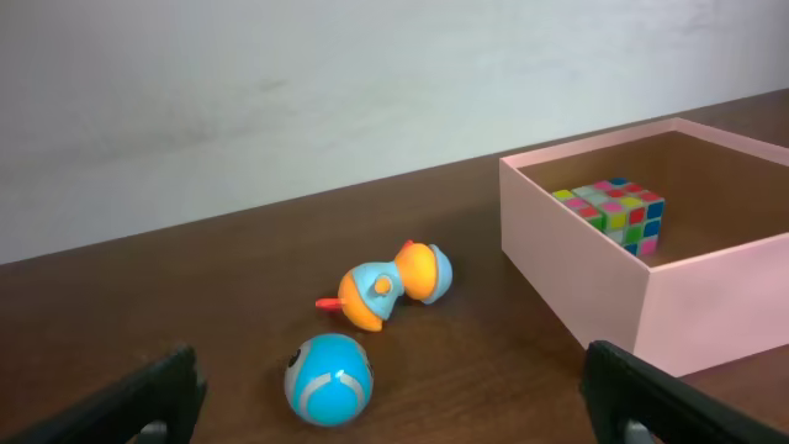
Prompt: If a tool sits on the left side of the blue ball toy in the camera's view and pushes it sideways, will the blue ball toy move away from the gripper? Format: JSON
Response: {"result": "no"}

Prompt: Between the blue ball toy and the colour-tiled puzzle cube at (620, 207), which has the larger pixel column number, counting from the image's left edge: the blue ball toy or the colour-tiled puzzle cube at (620, 207)? Format: JSON
Response: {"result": "the colour-tiled puzzle cube"}

Prompt: If the gripper pulled the colour-tiled puzzle cube at (620, 207) sideways toward itself, which way would the colour-tiled puzzle cube at (620, 207) slide, left or right, from the camera's view? Format: JSON
Response: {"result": "left"}

